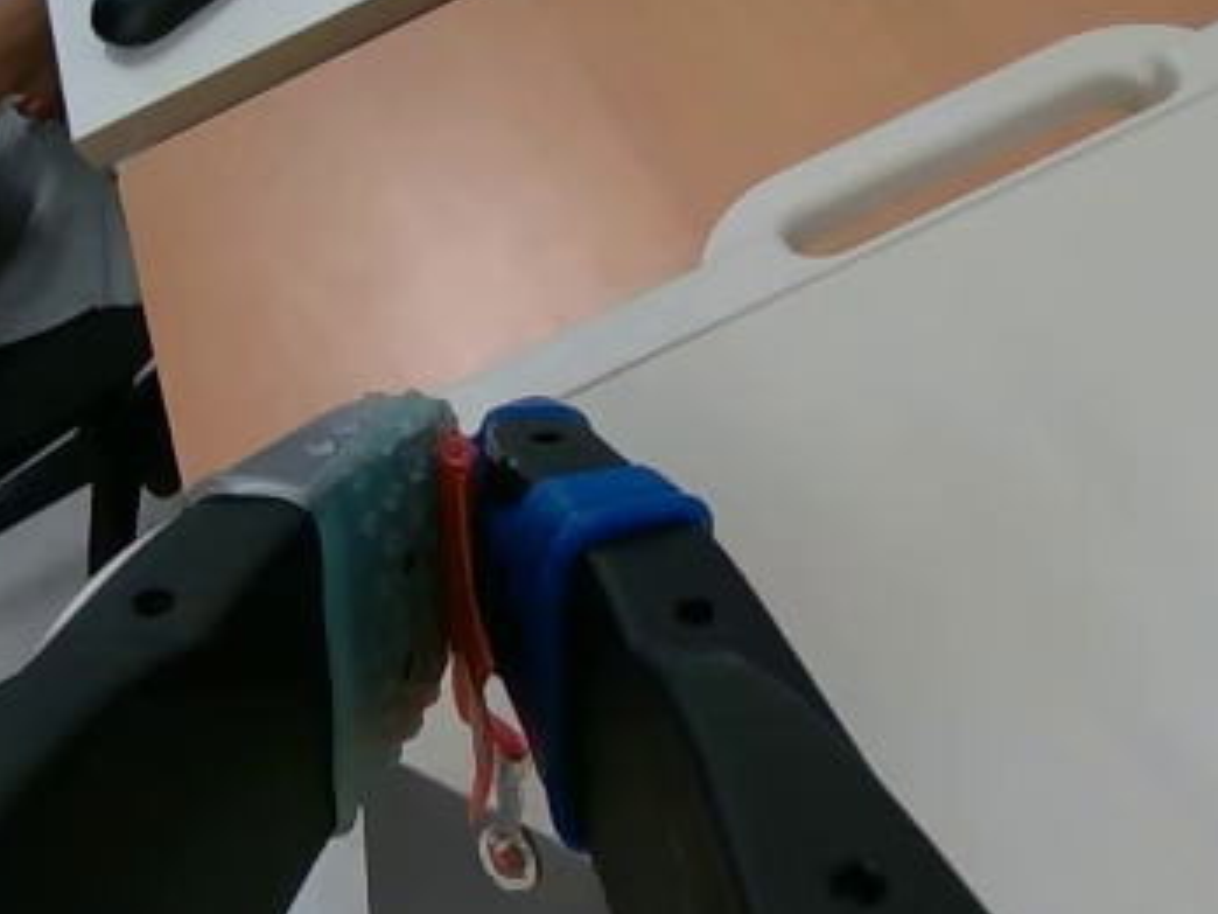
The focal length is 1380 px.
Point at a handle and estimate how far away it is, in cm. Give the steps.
Location: (1125, 68)
Opposite edges: (711, 265), (1186, 32)
Span in the image = sqrt((1186 - 711)^2 + (265 - 32)^2) = 529 px
Actual span: about 13.5 cm
Depth = focal length * actual span / span in the image = 1380 * 13.5 / 529 = 35.2 cm
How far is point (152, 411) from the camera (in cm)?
145.9
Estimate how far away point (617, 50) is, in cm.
72.6
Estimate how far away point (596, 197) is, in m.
0.67
